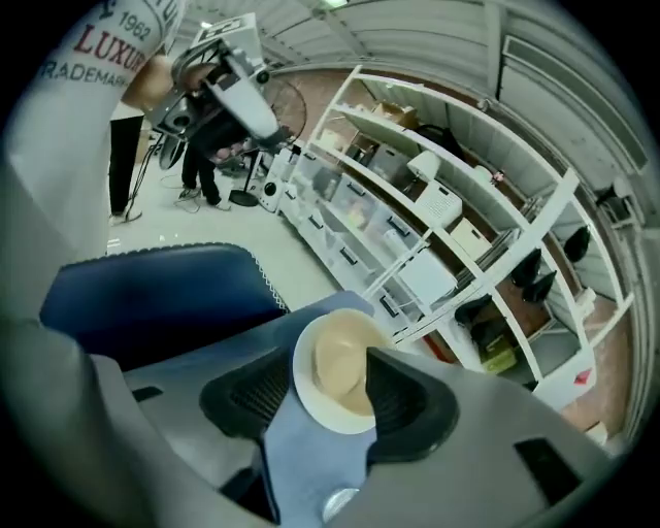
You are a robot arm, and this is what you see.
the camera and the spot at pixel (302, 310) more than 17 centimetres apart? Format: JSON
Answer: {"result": true}
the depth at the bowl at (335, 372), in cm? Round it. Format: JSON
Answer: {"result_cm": 17}
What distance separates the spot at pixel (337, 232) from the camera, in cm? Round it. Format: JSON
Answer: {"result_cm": 133}
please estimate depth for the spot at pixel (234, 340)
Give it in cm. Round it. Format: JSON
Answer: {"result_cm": 14}
